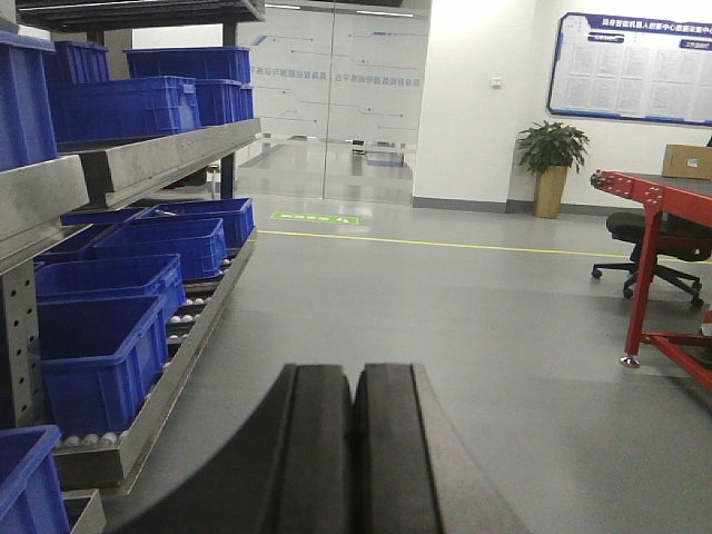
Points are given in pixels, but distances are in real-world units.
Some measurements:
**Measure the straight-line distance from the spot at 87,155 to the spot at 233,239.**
The spot at 233,239 lies at a distance from the spot at 87,155 of about 1.53 m.

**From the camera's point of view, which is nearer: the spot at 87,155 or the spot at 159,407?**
Comparing the spot at 87,155 with the spot at 159,407, the nearer to the camera is the spot at 87,155.

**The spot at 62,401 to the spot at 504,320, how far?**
The direct distance between the spot at 62,401 and the spot at 504,320 works out to 2.14 m.

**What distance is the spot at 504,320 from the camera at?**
In camera coordinates, the spot at 504,320 has a depth of 2.73 m.

